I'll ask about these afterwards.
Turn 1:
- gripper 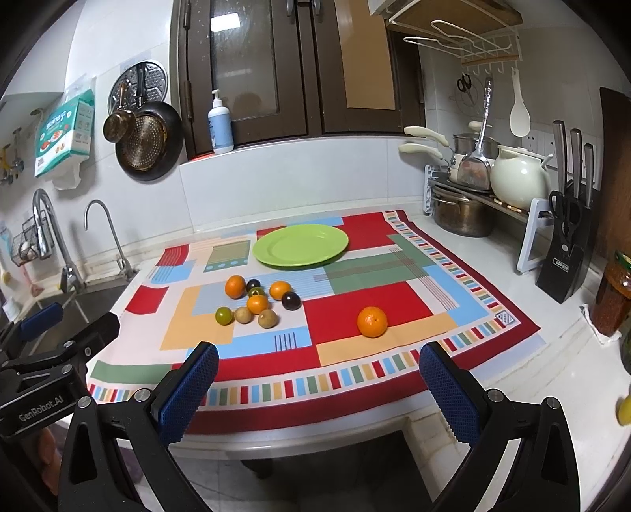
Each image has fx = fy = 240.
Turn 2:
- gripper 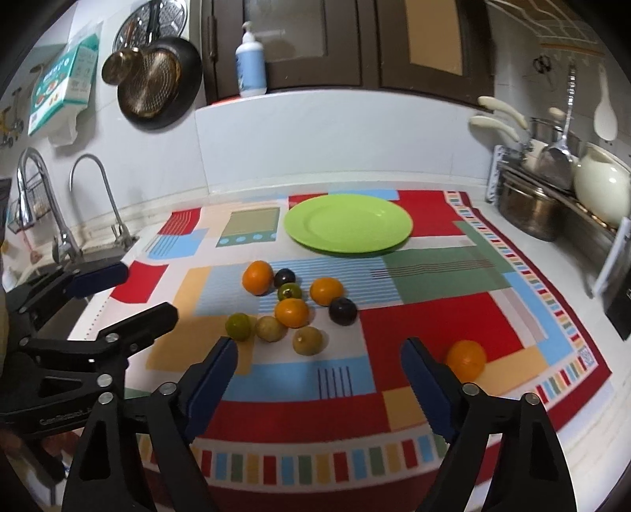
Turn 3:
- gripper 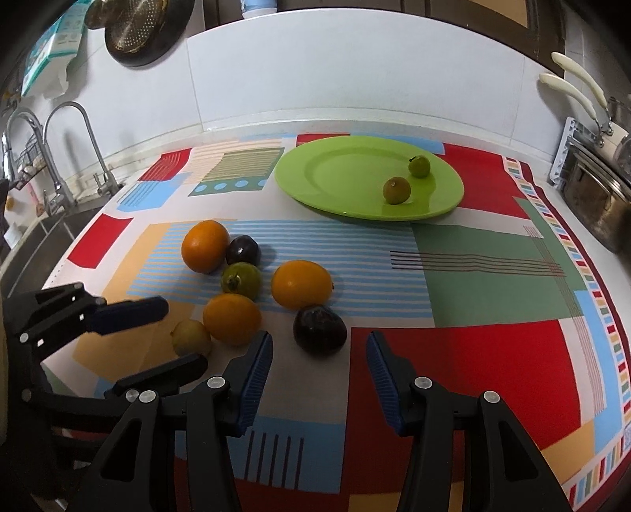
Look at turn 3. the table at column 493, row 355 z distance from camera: 12.3 centimetres
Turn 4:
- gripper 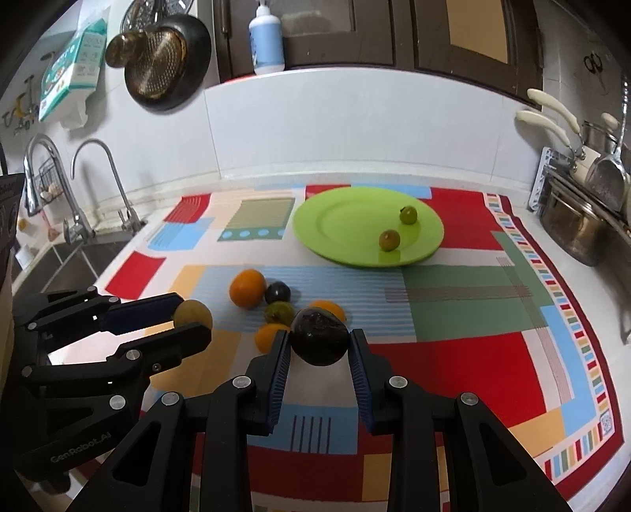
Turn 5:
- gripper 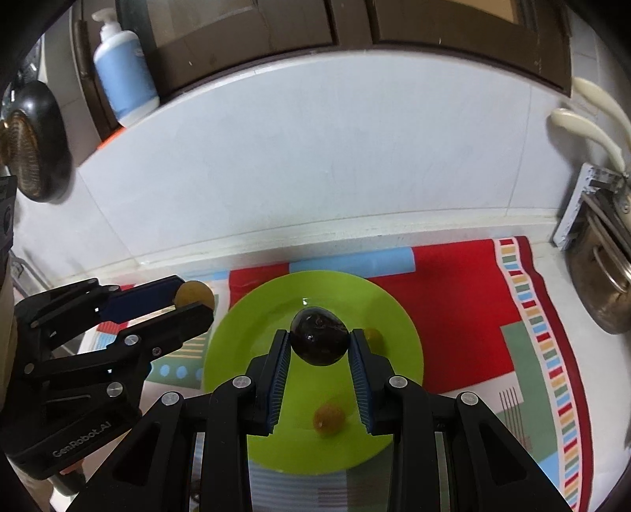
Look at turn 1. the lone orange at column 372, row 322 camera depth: 29.8 centimetres
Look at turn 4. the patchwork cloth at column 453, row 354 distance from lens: 18.9 centimetres
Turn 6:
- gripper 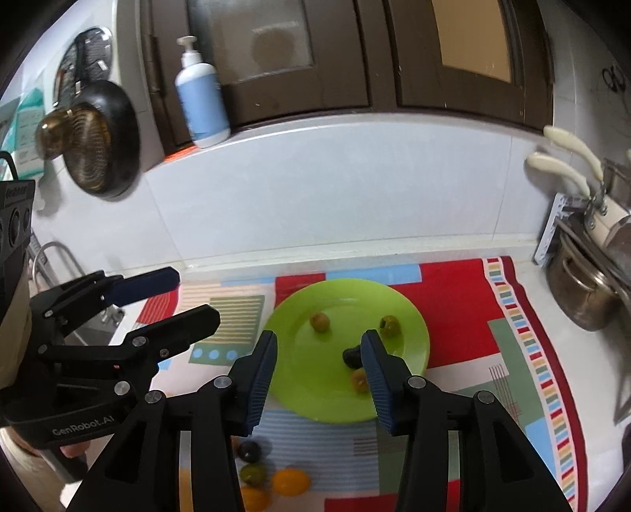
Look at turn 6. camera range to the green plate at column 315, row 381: 27.0 centimetres
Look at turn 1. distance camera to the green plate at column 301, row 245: 56.9 centimetres
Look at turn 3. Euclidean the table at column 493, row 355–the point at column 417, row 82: 38.7 centimetres
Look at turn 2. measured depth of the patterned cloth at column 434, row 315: 25.1 centimetres
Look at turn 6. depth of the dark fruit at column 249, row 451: 19.1 centimetres
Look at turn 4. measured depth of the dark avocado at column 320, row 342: 10.5 centimetres
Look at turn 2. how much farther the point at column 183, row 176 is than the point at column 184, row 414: 40.9 centimetres
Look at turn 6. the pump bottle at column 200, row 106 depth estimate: 24.6 centimetres
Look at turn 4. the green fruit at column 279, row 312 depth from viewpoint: 21.2 centimetres
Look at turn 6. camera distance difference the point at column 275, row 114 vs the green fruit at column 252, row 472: 13.7 centimetres
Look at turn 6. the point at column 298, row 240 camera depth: 38.5 centimetres
